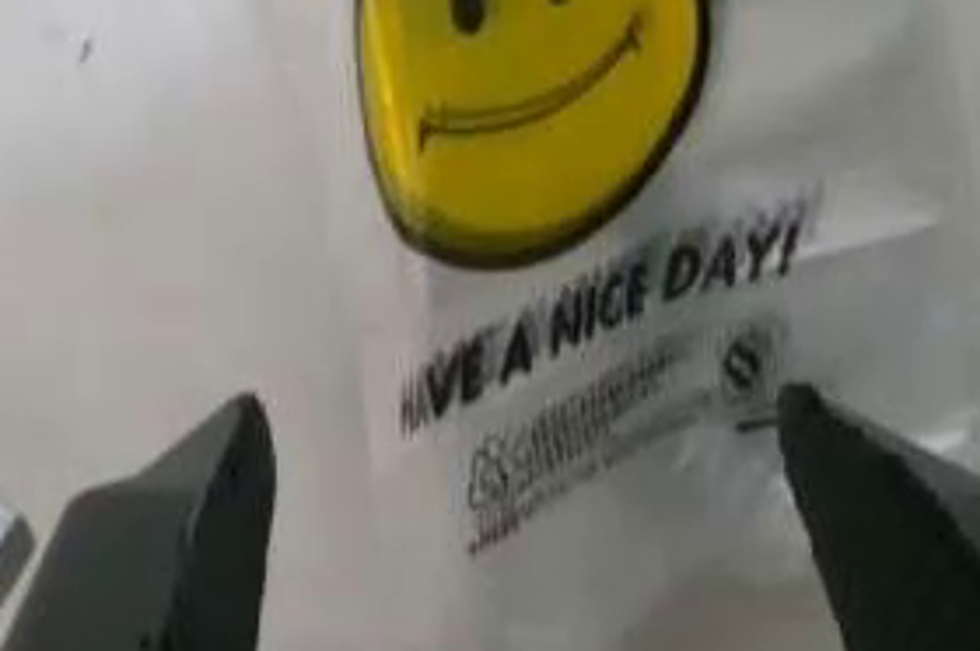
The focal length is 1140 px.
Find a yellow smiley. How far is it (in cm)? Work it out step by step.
Position in the image: (533, 1)
Edge pixels: (358, 57), (705, 57)
Apparent span = 705 − 358 = 347 px
Real span ≈ 13.8 cm
Depth = focal length × real span ÷ apparent span = 1140 × 13.8 ÷ 347 = 45.3 cm
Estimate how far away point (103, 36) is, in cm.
56.6
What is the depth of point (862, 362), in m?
0.45
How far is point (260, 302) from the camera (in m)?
0.58
